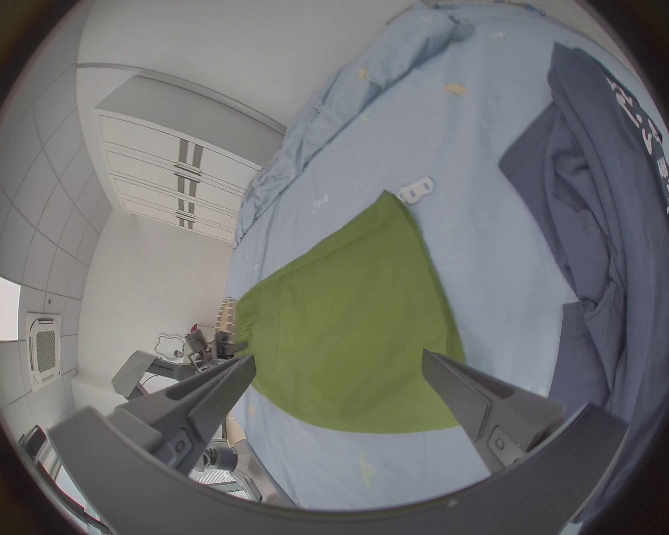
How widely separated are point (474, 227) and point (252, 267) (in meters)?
0.729

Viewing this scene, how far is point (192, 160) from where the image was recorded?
1034 millimetres

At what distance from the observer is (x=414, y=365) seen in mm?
149

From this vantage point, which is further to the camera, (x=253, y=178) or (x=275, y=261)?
(x=253, y=178)

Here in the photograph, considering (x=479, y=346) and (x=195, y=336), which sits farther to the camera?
(x=195, y=336)

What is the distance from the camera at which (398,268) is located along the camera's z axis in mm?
198

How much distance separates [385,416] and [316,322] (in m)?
0.159

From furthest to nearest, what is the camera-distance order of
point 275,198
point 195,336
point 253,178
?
1. point 253,178
2. point 275,198
3. point 195,336

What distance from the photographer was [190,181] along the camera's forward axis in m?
1.232

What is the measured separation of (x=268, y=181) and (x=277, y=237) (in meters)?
0.323

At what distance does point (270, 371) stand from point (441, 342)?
0.302 meters

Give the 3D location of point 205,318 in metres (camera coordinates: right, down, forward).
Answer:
(-2.277, 0.882, 2.752)

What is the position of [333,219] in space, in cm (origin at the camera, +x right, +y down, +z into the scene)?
(0.0, -9.3, 33.4)

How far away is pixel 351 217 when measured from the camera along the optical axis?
294 mm

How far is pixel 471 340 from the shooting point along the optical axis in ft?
0.413

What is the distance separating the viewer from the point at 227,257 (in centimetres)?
277.2

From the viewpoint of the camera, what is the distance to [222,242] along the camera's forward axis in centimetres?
271.2

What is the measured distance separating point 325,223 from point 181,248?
3.188 m

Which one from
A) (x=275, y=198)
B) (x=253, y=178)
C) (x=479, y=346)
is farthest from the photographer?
(x=253, y=178)

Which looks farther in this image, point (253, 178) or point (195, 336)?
point (253, 178)

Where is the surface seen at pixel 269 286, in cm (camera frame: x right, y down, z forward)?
(-14.7, 4.2, 39.9)

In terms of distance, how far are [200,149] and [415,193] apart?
1.501 metres

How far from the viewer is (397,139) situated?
0.251 m
